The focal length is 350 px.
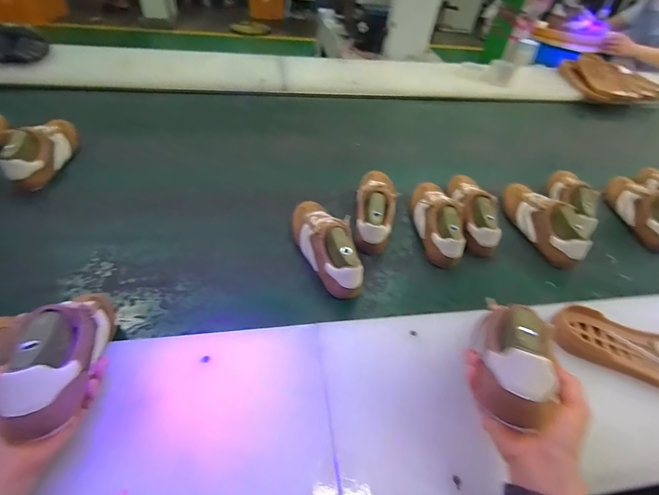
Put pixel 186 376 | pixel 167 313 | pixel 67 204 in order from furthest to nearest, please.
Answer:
pixel 67 204 → pixel 167 313 → pixel 186 376

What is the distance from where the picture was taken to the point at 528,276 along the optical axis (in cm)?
72.9

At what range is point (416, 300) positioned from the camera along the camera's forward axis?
24.75 inches

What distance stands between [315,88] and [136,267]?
2.762ft

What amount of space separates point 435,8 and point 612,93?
2.307 feet

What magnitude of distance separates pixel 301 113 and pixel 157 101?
0.386 metres

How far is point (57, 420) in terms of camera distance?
0.319 metres

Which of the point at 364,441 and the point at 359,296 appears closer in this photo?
the point at 364,441

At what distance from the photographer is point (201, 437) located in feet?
1.294

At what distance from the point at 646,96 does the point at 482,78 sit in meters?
0.694

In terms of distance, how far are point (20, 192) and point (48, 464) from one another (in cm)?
60.4

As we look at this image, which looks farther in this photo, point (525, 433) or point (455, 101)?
point (455, 101)

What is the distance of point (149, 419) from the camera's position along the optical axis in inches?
15.51

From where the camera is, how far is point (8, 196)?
69.3 cm

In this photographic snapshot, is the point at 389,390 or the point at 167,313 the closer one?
the point at 389,390

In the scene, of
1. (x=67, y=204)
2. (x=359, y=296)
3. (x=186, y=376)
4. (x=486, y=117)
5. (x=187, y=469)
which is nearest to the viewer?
(x=187, y=469)

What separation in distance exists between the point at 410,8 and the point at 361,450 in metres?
1.434

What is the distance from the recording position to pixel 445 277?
677mm

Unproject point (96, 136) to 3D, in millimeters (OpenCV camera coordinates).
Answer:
(-558, -264, 831)

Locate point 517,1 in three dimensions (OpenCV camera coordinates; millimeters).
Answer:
(817, -1067, 1510)

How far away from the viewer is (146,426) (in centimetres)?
38.9

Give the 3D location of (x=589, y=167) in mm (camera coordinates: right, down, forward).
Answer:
(857, -262, 1145)

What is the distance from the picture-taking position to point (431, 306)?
0.624 metres
